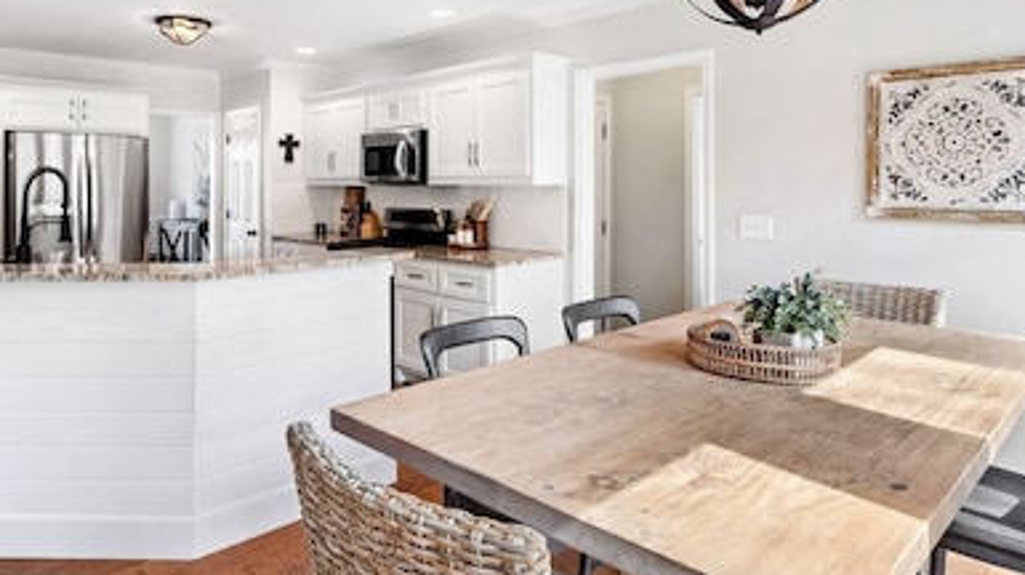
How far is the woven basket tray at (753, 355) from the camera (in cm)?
176.8
